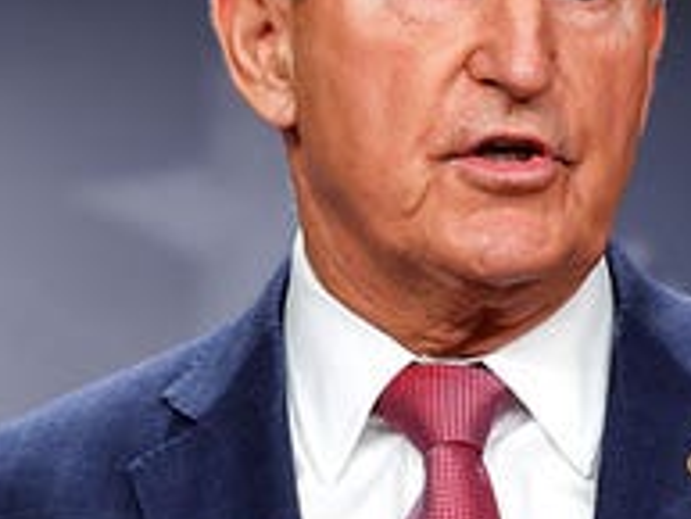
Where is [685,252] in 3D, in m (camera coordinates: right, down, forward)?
(0.36, -0.01, 7.93)

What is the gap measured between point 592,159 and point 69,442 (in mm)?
411

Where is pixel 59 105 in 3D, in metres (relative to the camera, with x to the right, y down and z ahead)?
(-0.30, -0.16, 8.01)

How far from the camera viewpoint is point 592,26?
14.9ft

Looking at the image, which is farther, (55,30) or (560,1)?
(55,30)

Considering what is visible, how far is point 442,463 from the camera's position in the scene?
14.8ft

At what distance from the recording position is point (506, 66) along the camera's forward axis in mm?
4436

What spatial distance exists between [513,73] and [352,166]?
208 millimetres

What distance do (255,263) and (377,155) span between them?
3.35 metres

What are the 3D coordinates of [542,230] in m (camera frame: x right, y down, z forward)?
(0.12, -0.02, 4.48)

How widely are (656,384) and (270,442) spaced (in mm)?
236

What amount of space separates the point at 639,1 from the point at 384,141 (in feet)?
0.62

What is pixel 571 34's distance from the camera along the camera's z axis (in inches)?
178

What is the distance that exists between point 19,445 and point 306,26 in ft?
1.04

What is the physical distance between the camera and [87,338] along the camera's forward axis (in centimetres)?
794

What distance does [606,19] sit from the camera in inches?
180

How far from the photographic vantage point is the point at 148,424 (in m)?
4.69

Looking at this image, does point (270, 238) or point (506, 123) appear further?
point (270, 238)

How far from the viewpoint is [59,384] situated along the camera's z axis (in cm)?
792

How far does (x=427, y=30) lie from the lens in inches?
178
